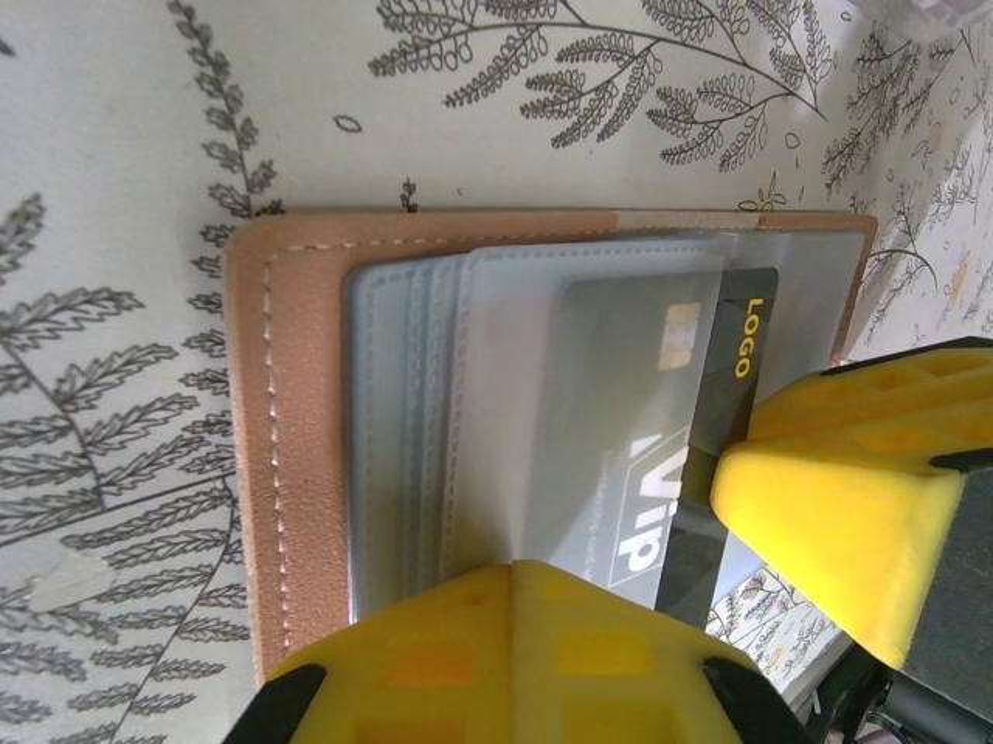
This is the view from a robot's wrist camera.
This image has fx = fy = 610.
Relative to the hand, does the card holder seen at <295, 467> fall on the left or right? Answer: left
Give the up/down error between the gripper's forward axis and the card holder seen at <295, 467>, measured in the wrist camera view. Report lengths in cm. Answer: 3.1cm up
which direction should the robot hand go, and how much, to face the translucent grey pocket seen at <511, 402> straight on
Report lengths in cm. Answer: 0.0cm to the left, then 3.1cm up
How much more forward travel do the fingers need to be level with the translucent grey pocket seen at <511, 402>? Report lengths in cm. Answer: 0.5cm
